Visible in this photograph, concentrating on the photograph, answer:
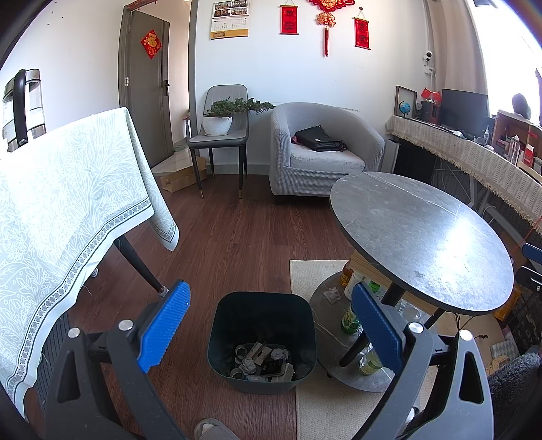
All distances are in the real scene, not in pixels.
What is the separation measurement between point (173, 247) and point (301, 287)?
0.54 meters

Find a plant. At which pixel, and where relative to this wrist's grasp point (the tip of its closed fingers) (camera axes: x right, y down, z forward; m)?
(226,108), offset (-0.276, -0.780, 1.036)

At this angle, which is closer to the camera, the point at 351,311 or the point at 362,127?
the point at 351,311

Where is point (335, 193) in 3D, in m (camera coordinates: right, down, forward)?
(0.134, -0.061, 0.401)

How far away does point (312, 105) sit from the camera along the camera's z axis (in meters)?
1.43

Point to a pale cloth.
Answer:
[68, 210]

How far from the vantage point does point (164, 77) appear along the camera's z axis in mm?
1919

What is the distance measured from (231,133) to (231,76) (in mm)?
543

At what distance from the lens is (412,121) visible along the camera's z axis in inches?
46.31

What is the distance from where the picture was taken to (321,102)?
1476 millimetres

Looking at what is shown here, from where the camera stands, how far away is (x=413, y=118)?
1408mm

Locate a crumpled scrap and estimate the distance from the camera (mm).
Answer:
(332, 293), 648 mm

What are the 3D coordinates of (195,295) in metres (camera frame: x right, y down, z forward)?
(-0.306, 0.295, 0.788)

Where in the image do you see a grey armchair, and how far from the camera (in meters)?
(321, 179), 1.209 meters

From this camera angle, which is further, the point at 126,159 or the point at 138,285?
the point at 138,285

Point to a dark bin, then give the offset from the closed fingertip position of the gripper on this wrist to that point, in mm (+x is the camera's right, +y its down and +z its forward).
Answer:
(263, 338), offset (-20, 343, 481)

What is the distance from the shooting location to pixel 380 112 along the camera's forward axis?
146.2 centimetres

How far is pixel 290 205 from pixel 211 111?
83.9 centimetres

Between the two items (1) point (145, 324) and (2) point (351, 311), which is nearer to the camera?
(1) point (145, 324)

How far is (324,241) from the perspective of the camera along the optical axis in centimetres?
109.3

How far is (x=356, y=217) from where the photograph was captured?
0.33 meters

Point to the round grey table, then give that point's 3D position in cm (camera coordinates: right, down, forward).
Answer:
[423, 244], at (25.1, 3.2, 26.8)

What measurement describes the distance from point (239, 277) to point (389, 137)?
172.1 centimetres
